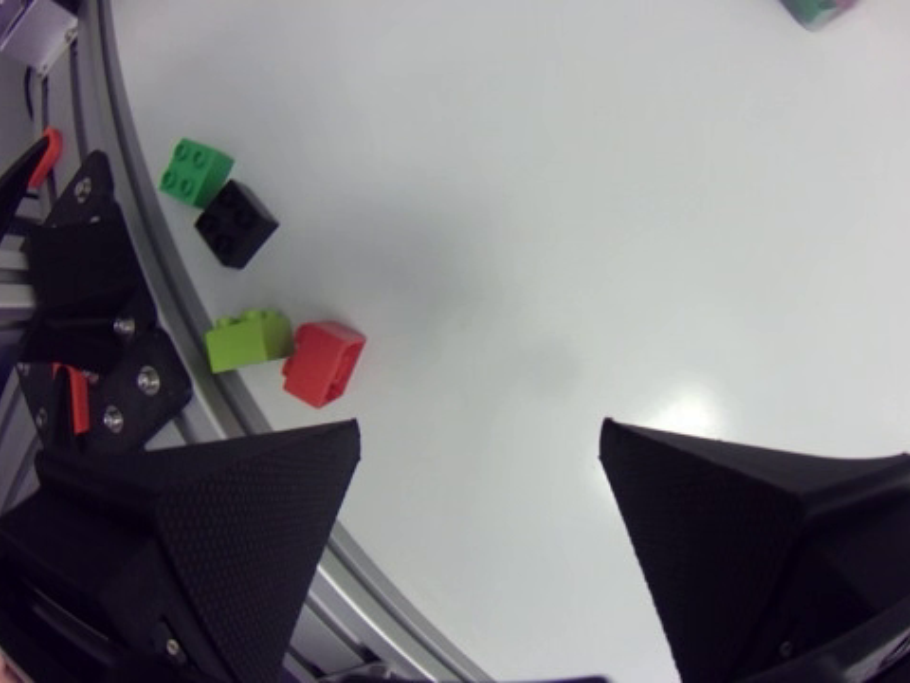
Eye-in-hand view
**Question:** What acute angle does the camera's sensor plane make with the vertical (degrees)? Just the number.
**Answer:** 84

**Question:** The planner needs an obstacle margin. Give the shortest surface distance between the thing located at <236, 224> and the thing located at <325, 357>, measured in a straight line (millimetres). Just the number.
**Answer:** 54

